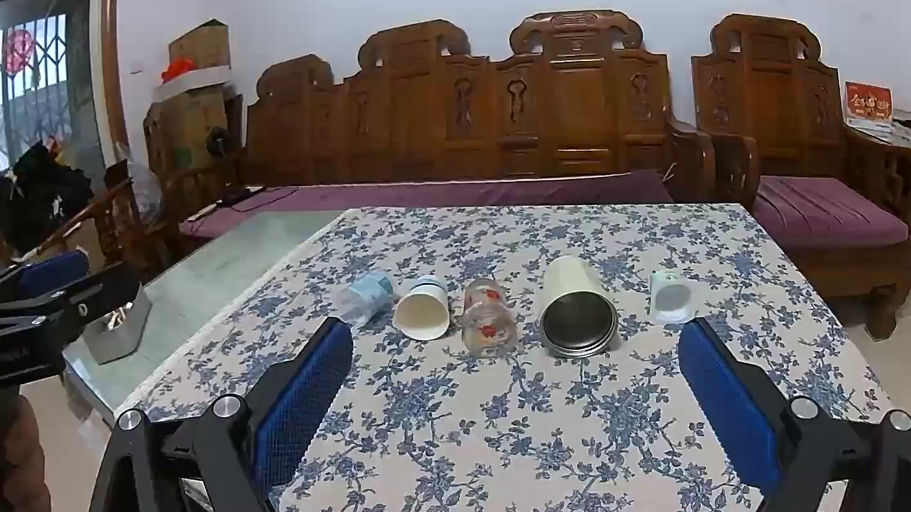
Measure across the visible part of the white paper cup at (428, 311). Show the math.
Real size ~ 7.1 cm
Opposite edges: (406, 293), (448, 328)
Size in the image = sqrt((448 - 406)**2 + (328 - 293)**2) = 55 px
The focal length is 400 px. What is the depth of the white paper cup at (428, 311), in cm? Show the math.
Distance from the camera = focal length * real size / size in the image = 400 * 7.1 / 55 = 51.6 cm
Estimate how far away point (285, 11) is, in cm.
166.8
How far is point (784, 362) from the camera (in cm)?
37.5
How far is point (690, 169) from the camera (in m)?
1.04
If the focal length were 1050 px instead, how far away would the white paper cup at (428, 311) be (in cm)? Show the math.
Distance from the camera = focal length * real size / size in the image = 1050 * 7.1 / 55 = 135.5 cm
